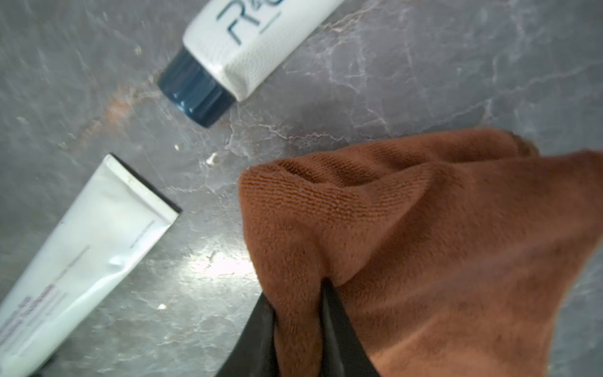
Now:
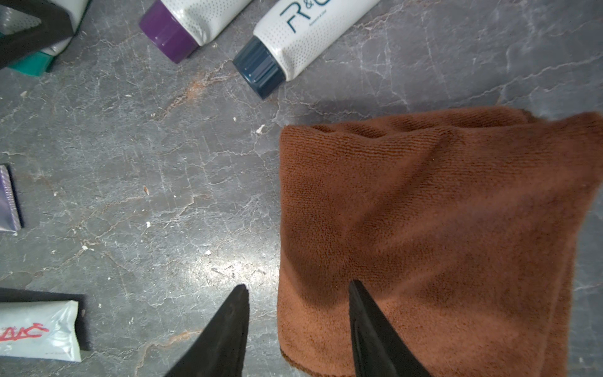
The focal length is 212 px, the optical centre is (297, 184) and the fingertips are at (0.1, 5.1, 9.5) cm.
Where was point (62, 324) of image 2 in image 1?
out of view
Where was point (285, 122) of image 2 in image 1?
[242, 149]
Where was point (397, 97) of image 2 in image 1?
[374, 116]
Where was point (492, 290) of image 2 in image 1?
[485, 338]
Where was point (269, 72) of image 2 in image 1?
[210, 97]
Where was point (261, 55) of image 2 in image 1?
[195, 76]
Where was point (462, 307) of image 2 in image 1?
[453, 356]
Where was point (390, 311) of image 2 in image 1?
[379, 369]
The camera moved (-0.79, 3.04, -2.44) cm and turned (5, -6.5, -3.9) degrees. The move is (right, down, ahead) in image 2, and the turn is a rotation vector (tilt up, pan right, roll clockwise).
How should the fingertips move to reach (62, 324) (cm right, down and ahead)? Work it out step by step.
In image 1: out of view, so can't triangulate
Depth: about 17.5 cm
Right of the camera: about -19.5 cm
Down from the camera: about 10.9 cm
Offset = (right, down, depth) - fingertips = (-19.5, 10.9, 17.5) - (0.1, 5.1, 9.5) = (-19.6, 5.8, 8.0) cm
Between the fingers? no
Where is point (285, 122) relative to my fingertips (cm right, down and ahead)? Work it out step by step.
In image 1: (242, 149)
Lens distortion: small
With the camera's turn undone = (242, 149) rotated by (-5, 6.5, 3.9) degrees = (269, 166)
Parallax in y = 166 - 122 = 44 px
Pixels from centre = 166 - 184 = -18 px
Depth = (focal length * move down - pixels from centre * move ahead) / parallax = (212 * 3.04 - (-18) * (-2.44)) / 44 = (644.48 - 43.92) / 44 = 600.56 / 44 = 13.6 cm
Right of the camera: about -0.7 cm
Down from the camera: about -3.7 cm
Offset = (right, down, depth) - fingertips = (-0.7, -3.7, 13.6) - (0.1, 5.1, 9.5) = (-0.8, -8.8, 4.1) cm
Between the fingers? no
